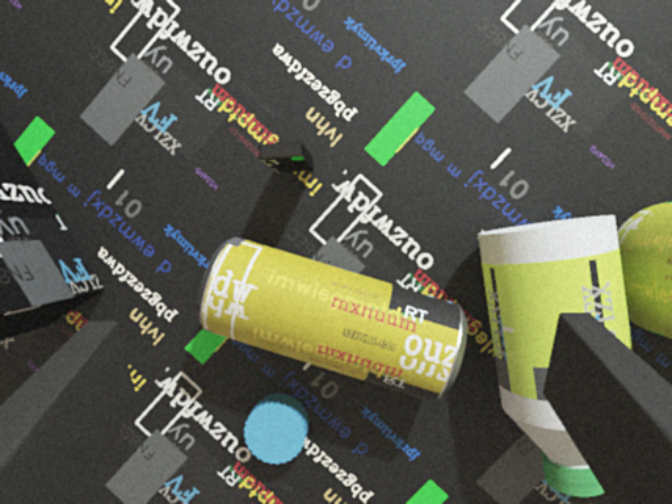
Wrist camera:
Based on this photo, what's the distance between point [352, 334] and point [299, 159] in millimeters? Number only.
90
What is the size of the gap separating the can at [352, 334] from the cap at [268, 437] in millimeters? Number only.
33
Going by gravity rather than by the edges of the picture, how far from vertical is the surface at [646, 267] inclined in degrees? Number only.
0
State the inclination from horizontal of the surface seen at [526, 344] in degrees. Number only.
46
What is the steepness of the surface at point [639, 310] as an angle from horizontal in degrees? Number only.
90
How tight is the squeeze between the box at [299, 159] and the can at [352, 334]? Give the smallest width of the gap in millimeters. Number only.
42
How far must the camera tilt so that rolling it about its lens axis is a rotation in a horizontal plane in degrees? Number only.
5
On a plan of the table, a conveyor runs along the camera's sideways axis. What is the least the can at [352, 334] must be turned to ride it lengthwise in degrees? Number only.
17
